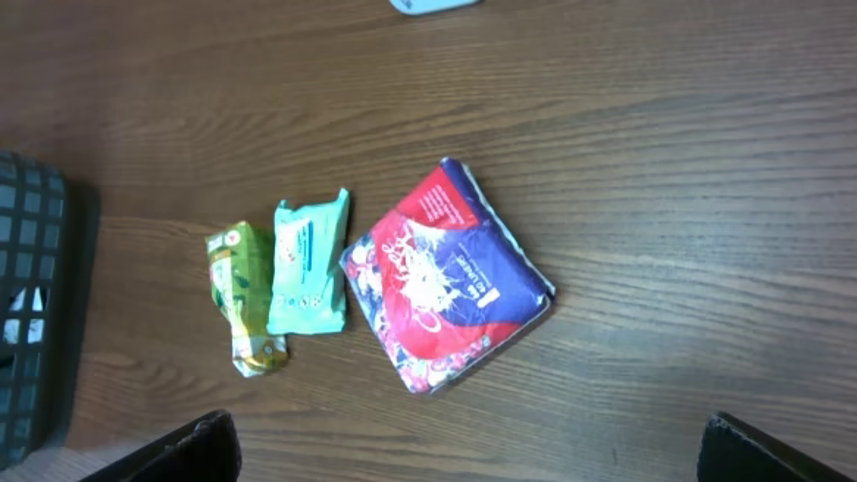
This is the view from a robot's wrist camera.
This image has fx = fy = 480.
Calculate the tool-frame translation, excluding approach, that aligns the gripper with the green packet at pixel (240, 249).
Shift 21.4 cm left and 10.2 cm down.
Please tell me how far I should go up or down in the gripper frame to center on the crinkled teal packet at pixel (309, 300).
Go 13.6 cm down.
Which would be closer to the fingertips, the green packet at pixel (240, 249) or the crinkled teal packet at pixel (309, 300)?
Should be the crinkled teal packet.
